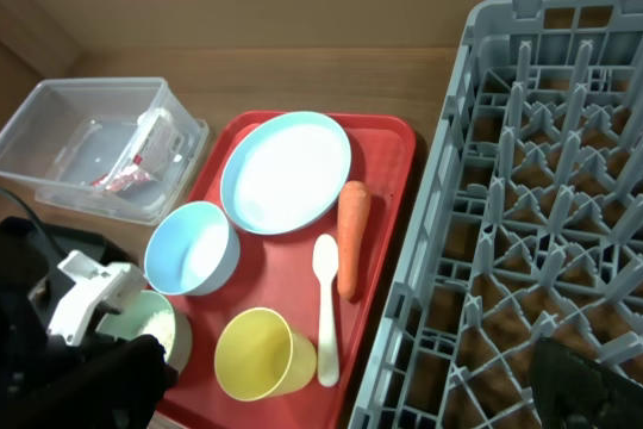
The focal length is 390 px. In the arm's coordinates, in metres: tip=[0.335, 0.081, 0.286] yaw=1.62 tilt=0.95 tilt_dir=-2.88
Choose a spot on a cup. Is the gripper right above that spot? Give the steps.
Cup: at (263, 352)
Spot straight below the gripper: (439, 400)
Gap right in the image ≈ -0.159 m
Gap up in the image ≈ 0.043 m
Image right, in the arm's axes = (cos(yaw), sin(yaw)) = (cos(1.62), sin(1.62)) = (-0.049, 0.999)
Image up, in the arm's axes = (-sin(yaw), cos(yaw)) = (-0.999, -0.049)
Move = gap right * image right + gap up * image up = -0.159 * (-0.049, 0.999) + 0.043 * (-0.999, -0.049) = (-0.035, -0.161) m
Goal = tip + move = (0.335, 0.081) + (-0.035, -0.161) = (0.300, -0.080) m
Distance to move = sqrt((-0.035)^2 + (-0.161)^2) = 0.165 m
Lined up (within 0.02 m)? 0.165 >= 0.02, so no
